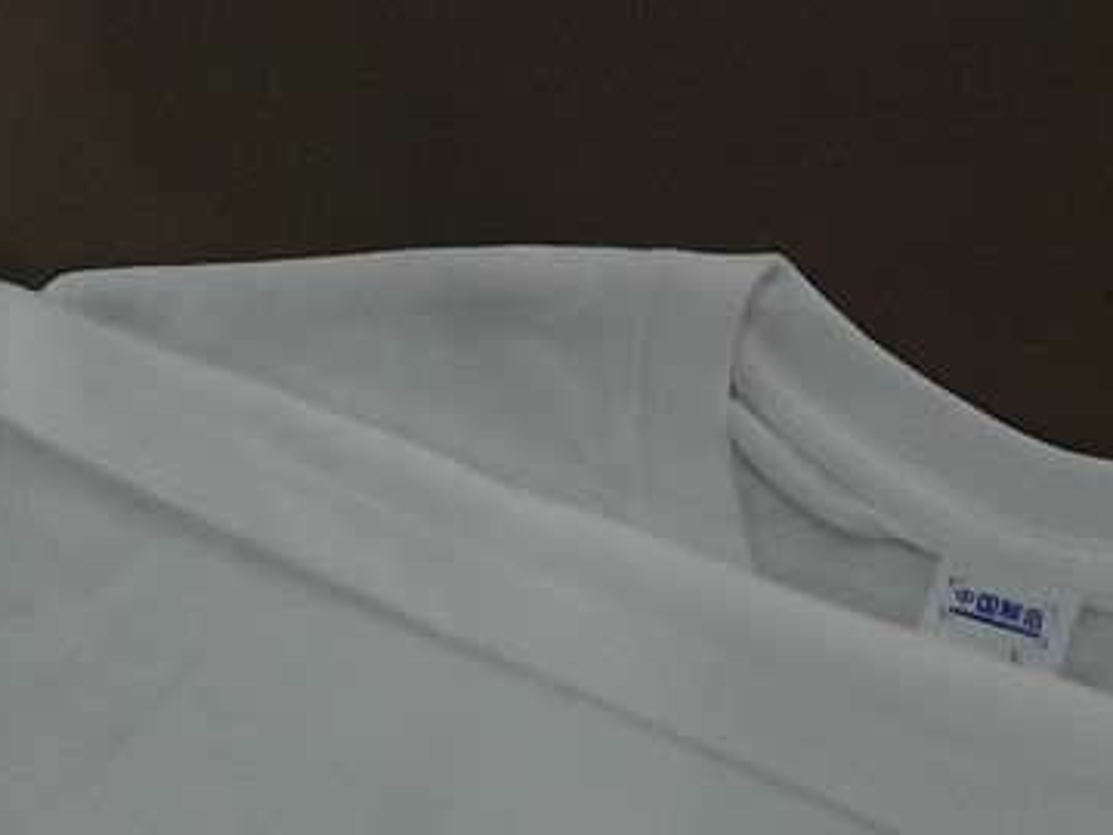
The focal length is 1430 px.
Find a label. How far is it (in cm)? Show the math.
Pixel: (993, 610)
Edges: (928, 593), (1068, 634)
Size in the image = sqrt((1068 - 928)^2 + (634 - 593)^2) = 146 px
Real size: about 3.0 cm
Distance from the camera = focal length * real size / size in the image = 1430 * 3.0 / 146 = 29.4 cm
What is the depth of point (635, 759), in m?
0.327
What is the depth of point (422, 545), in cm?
33.5
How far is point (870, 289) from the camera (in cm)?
31.1
